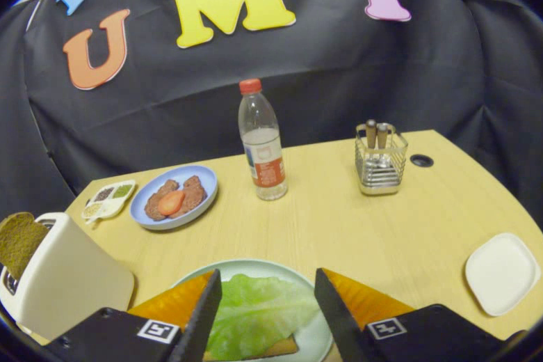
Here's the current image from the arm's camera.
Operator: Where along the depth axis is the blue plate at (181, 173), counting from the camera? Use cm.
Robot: 55.0 centimeters.
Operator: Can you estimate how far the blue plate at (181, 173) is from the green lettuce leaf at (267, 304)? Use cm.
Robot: 44.0 centimeters.
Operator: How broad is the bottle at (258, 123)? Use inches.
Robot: 2.4 inches.
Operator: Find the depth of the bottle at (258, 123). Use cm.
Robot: 34.2 centimeters.
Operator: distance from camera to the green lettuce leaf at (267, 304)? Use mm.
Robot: 214 millimeters.
